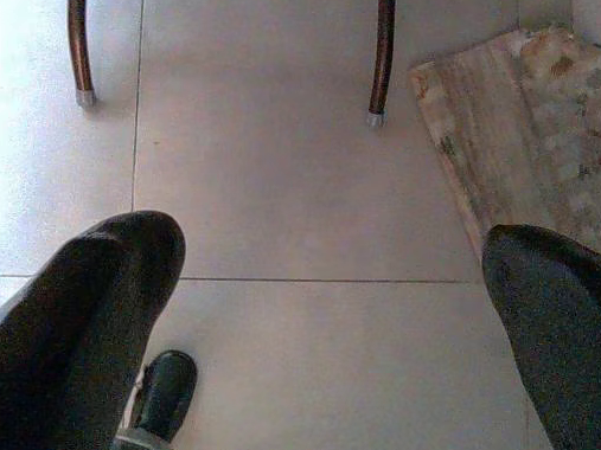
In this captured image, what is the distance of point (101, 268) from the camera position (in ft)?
0.231

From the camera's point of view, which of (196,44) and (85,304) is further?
(196,44)

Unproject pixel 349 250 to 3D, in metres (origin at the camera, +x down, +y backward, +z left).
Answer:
(0.033, -0.658, -0.066)

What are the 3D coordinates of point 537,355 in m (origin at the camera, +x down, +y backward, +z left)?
(0.023, -0.086, -0.042)

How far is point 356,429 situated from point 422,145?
40.0cm

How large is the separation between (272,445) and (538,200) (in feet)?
1.637

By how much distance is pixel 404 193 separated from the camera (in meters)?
0.675

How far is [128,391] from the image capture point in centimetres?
8.6

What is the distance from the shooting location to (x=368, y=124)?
2.200ft

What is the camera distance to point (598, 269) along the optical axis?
7.4cm

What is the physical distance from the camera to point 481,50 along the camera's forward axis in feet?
2.279

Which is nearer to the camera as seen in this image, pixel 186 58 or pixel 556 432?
pixel 556 432

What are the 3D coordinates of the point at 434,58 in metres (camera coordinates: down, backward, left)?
(-0.247, -0.694, -0.198)

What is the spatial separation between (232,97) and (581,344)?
0.612 meters

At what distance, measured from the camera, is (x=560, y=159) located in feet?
2.269

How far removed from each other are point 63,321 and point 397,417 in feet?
2.171

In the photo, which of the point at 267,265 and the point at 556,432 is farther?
the point at 267,265

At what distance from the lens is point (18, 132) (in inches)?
23.90

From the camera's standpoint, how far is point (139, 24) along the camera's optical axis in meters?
0.631

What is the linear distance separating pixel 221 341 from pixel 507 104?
526 millimetres

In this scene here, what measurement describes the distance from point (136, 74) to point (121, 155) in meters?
0.114
